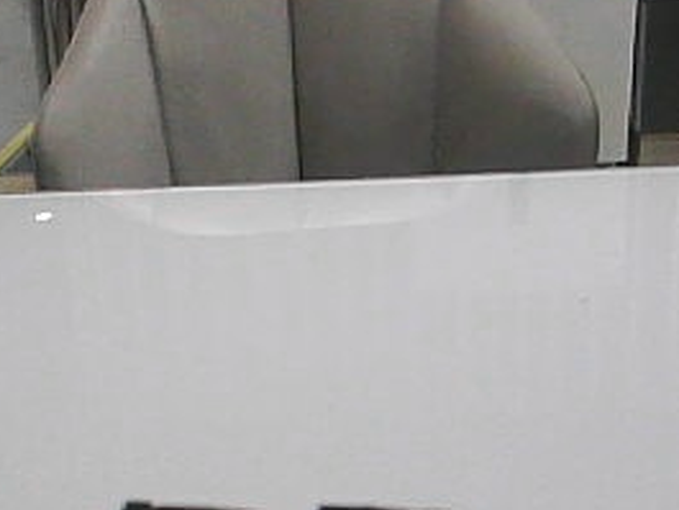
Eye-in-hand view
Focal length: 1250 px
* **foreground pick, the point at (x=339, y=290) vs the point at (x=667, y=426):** The point at (x=667, y=426).
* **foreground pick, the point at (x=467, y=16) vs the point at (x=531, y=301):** The point at (x=531, y=301).
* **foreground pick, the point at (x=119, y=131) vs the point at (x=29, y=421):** The point at (x=29, y=421).
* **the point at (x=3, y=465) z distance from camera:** 533 mm.
